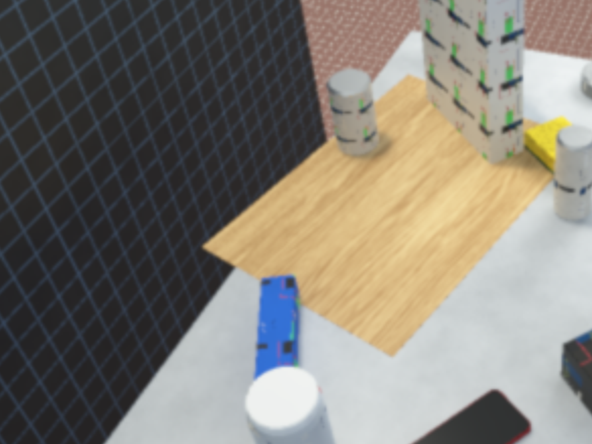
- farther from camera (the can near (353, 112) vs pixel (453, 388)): can near (353, 112)
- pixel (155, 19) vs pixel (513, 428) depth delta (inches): 14.2
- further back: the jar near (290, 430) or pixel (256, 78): pixel (256, 78)
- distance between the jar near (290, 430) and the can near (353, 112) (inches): 21.9
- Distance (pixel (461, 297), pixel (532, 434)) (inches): 8.5
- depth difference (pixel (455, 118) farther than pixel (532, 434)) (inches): 15.1
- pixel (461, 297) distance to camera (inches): 44.5
